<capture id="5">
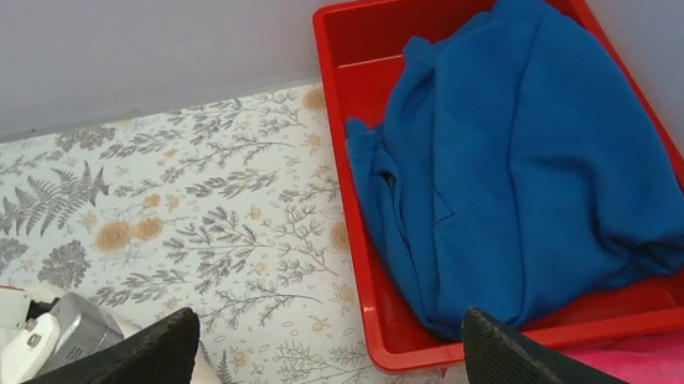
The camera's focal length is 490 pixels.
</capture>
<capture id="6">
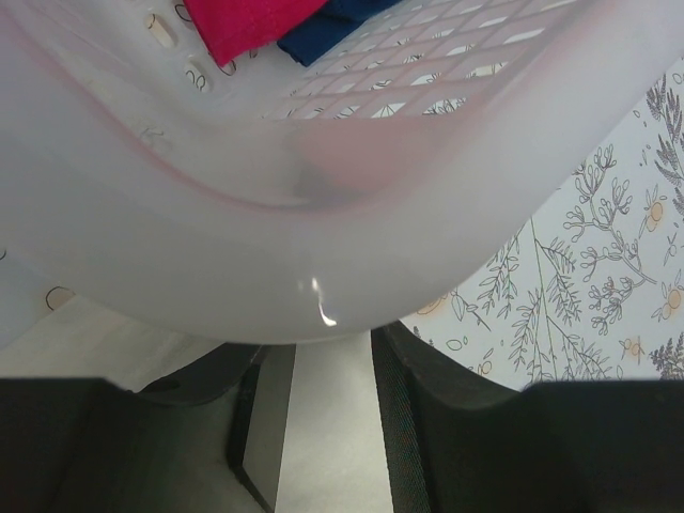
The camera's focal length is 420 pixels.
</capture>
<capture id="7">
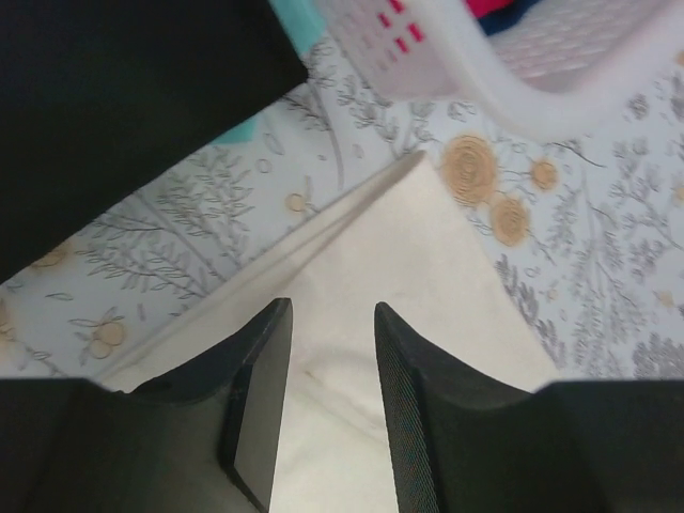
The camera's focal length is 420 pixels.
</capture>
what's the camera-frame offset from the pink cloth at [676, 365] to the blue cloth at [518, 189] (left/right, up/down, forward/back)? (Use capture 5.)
109 mm to the left; 141 mm up; 38 mm forward.
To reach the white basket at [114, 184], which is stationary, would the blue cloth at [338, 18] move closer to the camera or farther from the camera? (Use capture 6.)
Closer.
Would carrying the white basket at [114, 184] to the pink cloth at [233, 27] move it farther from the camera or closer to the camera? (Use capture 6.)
Farther.
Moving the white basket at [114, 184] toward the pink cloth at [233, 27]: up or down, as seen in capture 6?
Up.
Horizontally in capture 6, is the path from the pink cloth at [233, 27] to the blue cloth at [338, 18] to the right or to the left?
Right.
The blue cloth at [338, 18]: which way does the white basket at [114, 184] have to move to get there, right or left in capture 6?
Right.
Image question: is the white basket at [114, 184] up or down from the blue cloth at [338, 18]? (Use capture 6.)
Down.
